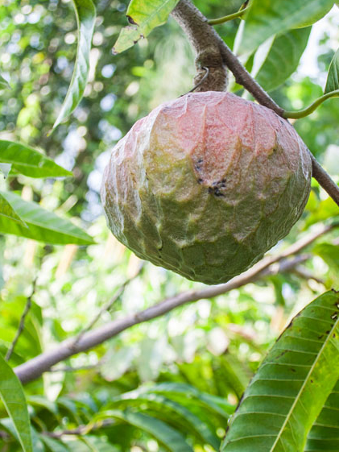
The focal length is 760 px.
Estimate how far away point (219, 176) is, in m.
0.302
